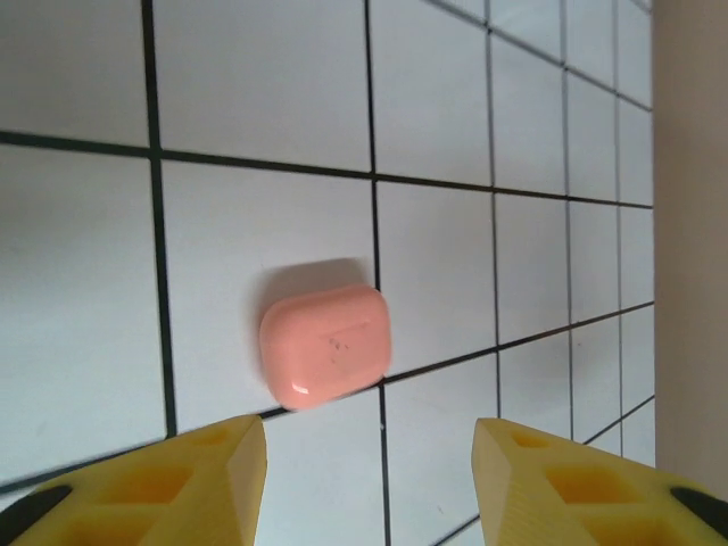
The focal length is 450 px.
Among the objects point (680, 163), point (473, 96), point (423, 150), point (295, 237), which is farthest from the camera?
point (680, 163)

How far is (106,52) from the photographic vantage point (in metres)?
0.144

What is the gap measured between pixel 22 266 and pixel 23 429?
0.048 m

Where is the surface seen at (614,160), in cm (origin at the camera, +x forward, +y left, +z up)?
(40.4, -22.9, 10.4)

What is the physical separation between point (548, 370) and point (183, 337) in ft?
0.874

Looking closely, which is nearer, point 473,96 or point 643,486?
point 643,486

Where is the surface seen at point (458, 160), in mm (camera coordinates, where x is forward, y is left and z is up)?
(259, -56, 66)

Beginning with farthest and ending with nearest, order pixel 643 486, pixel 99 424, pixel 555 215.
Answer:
pixel 555 215 > pixel 99 424 > pixel 643 486

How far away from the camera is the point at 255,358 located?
17.8cm

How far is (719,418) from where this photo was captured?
48.7 centimetres

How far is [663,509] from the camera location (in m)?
0.058

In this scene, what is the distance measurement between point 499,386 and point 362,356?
13.9 centimetres

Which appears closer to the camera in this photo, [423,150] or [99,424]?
[99,424]

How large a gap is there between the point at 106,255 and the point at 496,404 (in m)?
0.237

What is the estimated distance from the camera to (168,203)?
0.514 feet

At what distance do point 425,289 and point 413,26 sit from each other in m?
0.138

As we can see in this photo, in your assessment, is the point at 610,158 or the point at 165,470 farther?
the point at 610,158

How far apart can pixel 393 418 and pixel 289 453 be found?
0.060 metres

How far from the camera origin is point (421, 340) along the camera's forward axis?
0.788 feet

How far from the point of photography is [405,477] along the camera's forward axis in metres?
0.233

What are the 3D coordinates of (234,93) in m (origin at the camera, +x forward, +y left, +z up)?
(0.172, 0.049, 0.070)

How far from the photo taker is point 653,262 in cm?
52.1

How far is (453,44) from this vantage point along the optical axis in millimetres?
255
